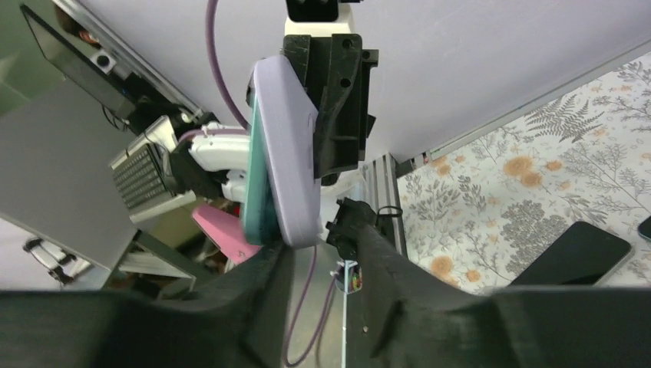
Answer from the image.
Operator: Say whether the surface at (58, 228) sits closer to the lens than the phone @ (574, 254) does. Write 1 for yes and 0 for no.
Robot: 0
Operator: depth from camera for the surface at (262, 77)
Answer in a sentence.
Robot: The image puts the surface at (262, 77) at a depth of 13.4 cm.
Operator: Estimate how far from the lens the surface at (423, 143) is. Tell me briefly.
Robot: The surface at (423, 143) sits 81.4 cm from the camera.
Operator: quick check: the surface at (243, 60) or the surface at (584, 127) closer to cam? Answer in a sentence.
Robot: Between the surface at (243, 60) and the surface at (584, 127), the lens is nearest to the surface at (584, 127).
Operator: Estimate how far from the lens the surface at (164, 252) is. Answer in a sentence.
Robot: The image puts the surface at (164, 252) at a depth of 224.7 cm.
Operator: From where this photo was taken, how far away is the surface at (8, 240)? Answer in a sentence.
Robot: The image puts the surface at (8, 240) at a depth of 243.2 cm.
